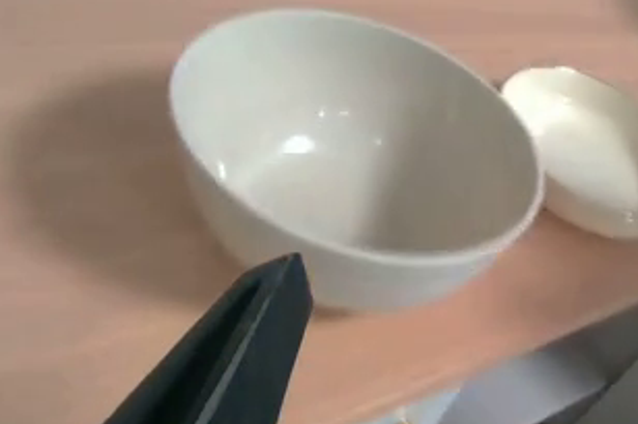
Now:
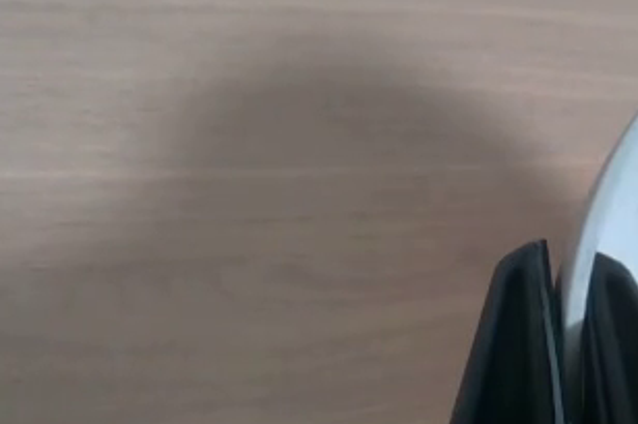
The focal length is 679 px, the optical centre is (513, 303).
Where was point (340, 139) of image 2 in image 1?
[125, 136]
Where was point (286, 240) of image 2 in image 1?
[97, 210]
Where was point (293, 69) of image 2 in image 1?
[71, 90]
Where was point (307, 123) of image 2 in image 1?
[93, 127]
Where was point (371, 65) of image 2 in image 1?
[139, 82]
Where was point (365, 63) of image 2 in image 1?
[133, 81]
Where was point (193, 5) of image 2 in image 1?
out of view
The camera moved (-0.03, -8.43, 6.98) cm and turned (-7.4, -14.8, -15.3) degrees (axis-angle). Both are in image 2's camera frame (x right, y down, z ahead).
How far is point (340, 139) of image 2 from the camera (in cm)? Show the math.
Match in image 1: (125, 136)
Lens distortion: small
Without the rotation = (125, 136) rotated by (7.4, 14.8, 15.3) degrees = (382, -10)
Parallax in y = -10 − 139 = -149 px
Pixels from centre = -10 − 303 = -313 px
Depth = (focal length × move down − pixels from centre × move ahead) ÷ parallax = (679 × (-8.43) − (-313) × 6.98) ÷ (-149) = (-5723.97 − (-2184.74)) ÷ (-149) = -3539.23 ÷ (-149) = 23.8 cm
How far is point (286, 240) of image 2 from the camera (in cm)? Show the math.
Match in image 1: (97, 210)
Lens distortion: small
Without the rotation = (97, 210) rotated by (7.4, 14.8, 15.3) degrees = (344, 57)
Parallax in y = 57 − 240 = -183 px
Pixels from centre = 57 − 303 = -246 px
Depth = (focal length × move down − pixels from centre × move ahead) ÷ parallax = (679 × (-8.43) − (-246) × 6.98) ÷ (-183) = (-5723.97 − (-1717.08)) ÷ (-183) = -4006.89 ÷ (-183) = 21.9 cm
